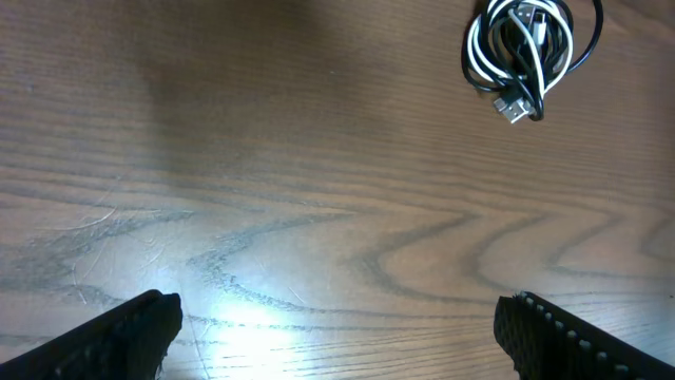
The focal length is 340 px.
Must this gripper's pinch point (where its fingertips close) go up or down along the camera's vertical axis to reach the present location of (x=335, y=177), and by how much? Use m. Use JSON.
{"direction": "up", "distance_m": 0.043}

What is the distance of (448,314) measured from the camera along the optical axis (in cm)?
28.9

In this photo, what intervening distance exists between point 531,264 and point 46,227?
366 millimetres

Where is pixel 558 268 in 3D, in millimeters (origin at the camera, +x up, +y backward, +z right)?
(-76, -329, 212)

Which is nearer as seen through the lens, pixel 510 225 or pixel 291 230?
pixel 291 230

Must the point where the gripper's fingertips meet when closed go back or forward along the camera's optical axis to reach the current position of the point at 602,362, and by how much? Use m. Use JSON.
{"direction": "back", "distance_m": 0.032}

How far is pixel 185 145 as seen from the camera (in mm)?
206

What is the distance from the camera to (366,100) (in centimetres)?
24.4

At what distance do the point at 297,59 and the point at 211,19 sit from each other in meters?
0.06

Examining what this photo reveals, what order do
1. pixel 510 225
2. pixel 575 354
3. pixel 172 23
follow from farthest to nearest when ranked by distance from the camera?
pixel 510 225
pixel 172 23
pixel 575 354

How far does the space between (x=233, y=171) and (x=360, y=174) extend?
8.7cm

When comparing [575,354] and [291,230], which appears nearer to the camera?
[575,354]

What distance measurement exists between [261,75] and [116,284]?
154mm

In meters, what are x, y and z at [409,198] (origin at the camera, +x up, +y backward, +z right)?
(-0.006, -0.264, 0.054)

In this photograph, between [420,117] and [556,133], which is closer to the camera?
[420,117]

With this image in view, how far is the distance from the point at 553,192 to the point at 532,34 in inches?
5.62

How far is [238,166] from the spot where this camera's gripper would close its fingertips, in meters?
0.15

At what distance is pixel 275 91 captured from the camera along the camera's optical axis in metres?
0.22

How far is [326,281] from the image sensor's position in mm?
247

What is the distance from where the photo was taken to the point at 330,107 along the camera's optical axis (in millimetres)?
235

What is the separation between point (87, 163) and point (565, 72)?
34.4cm

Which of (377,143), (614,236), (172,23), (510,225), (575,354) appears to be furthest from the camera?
(614,236)

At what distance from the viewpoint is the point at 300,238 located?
23.7 cm

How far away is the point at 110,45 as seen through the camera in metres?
0.19

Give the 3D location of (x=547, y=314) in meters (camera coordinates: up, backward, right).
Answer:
(-0.029, -0.080, 0.049)

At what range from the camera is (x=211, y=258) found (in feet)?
0.72

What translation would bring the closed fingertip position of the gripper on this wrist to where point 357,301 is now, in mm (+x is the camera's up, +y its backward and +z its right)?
(-49, -162, 14)
